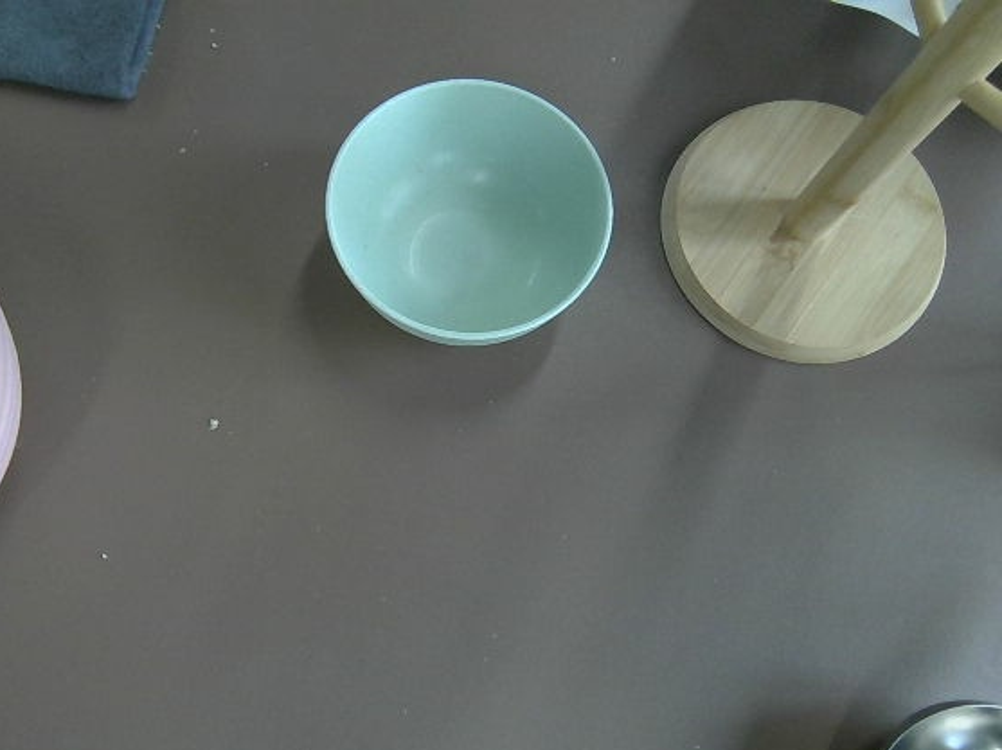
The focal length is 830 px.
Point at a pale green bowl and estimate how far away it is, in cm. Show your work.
Position in the image: (472, 211)
Endpoints: (372, 114), (565, 307)
Size in pixels = sqrt((565 - 372)^2 + (307 - 114)^2) = 273 px
Actual size ≈ 13.2 cm
Distance = focal length * actual size / size in pixels = 830 * 13.2 / 273 = 40.1 cm
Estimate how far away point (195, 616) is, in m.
0.396
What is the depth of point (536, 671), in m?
0.392
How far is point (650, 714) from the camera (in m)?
0.389
